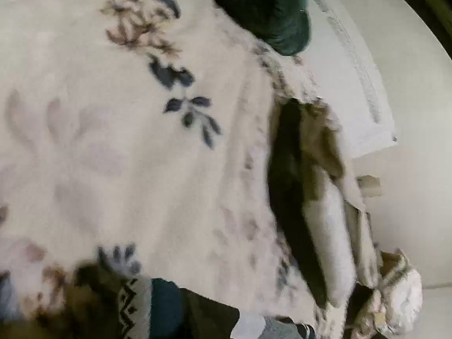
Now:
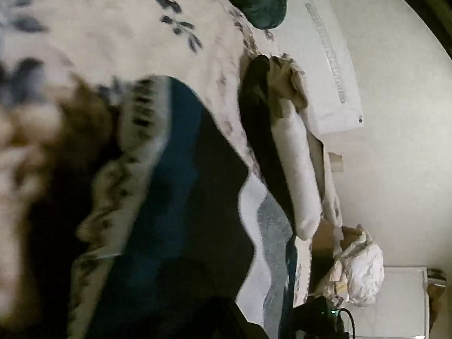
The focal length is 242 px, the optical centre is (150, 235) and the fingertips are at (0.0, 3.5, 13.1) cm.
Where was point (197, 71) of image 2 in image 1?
[213, 175]
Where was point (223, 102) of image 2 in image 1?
[249, 196]
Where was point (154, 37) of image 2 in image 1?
[153, 150]
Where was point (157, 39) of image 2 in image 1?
[158, 151]
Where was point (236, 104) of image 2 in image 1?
[265, 188]
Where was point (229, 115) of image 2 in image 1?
[254, 209]
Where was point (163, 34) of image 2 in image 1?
[167, 137]
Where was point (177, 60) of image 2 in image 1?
[186, 172]
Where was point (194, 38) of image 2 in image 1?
[209, 122]
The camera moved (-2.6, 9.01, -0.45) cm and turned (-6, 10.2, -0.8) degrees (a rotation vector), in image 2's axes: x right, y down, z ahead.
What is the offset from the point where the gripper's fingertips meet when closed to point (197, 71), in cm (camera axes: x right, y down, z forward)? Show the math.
Same point in image 1: (213, 175)
Lens distortion: too large to triangulate
Depth by eye ≈ 19.4 cm
Right of the camera ≈ 4.7 cm
Down from the camera ≈ -16.1 cm
Offset = (right, down, depth) − fingertips = (4.7, -16.1, 19.4) − (0.0, 3.5, 13.1) = (4.7, -19.6, 6.3) cm
Between the fingers? no
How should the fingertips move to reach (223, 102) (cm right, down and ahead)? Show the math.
Same point in image 1: (249, 196)
Lens distortion: too large to triangulate
Depth by eye ≈ 23.2 cm
Right of the camera ≈ 8.3 cm
Down from the camera ≈ -14.9 cm
Offset = (right, down, depth) − fingertips = (8.3, -14.9, 23.2) − (0.0, 3.5, 13.1) = (8.3, -18.4, 10.1) cm
Between the fingers? no
